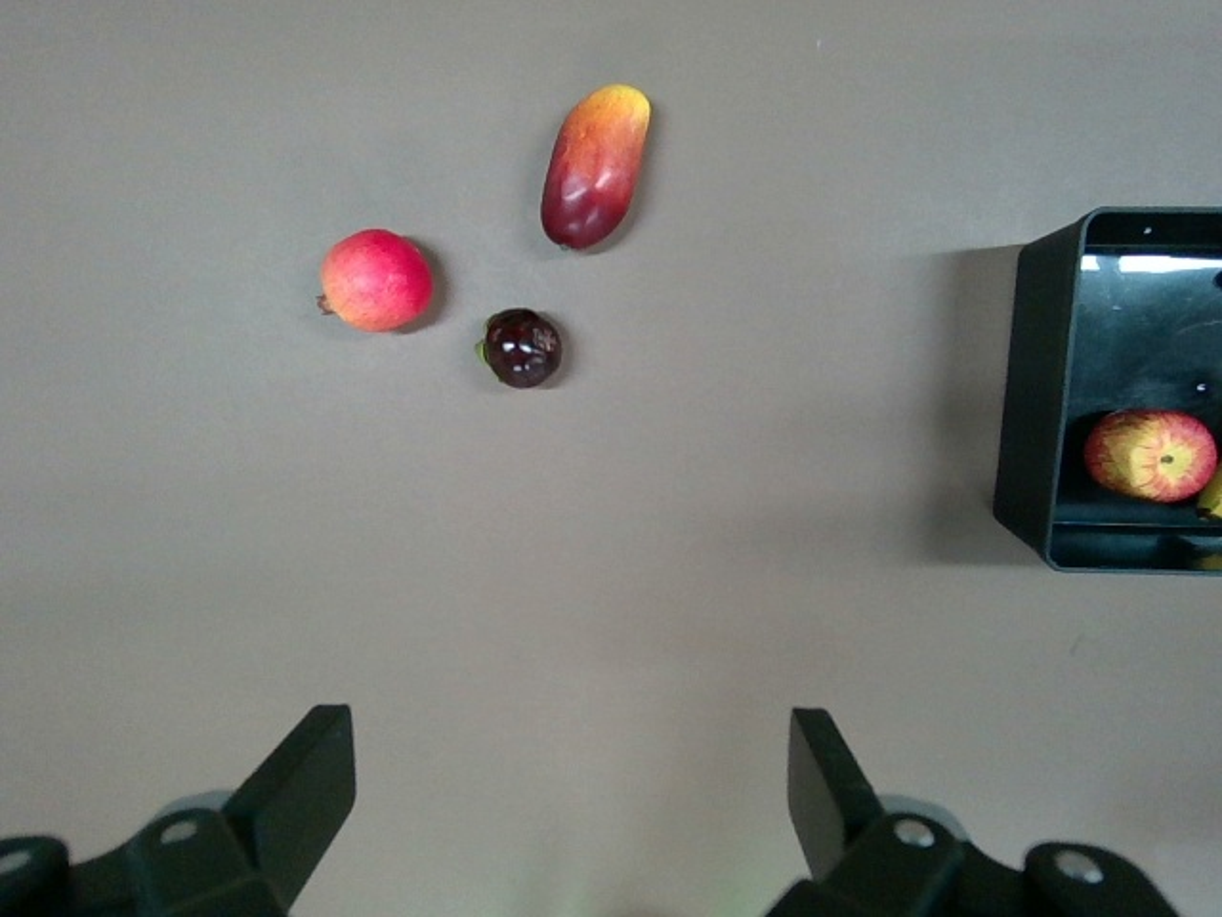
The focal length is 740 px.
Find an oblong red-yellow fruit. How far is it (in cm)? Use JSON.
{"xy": [600, 142], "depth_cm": 52.0}
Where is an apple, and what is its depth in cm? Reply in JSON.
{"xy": [1148, 453], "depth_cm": 52.5}
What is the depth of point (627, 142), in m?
0.53
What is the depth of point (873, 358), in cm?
58.7
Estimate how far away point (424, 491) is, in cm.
62.6
